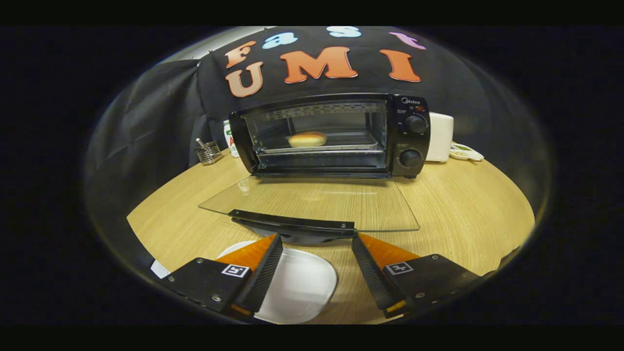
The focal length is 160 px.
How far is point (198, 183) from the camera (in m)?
0.411
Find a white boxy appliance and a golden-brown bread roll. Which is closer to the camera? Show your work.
White boxy appliance: pixel (440, 137), depth ≈ 26.6 cm
Golden-brown bread roll: pixel (307, 140), depth ≈ 30.3 cm
Comparison: 26.6 < 30.3
Closer: white boxy appliance
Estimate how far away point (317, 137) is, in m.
0.303
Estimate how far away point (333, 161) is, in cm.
30.7
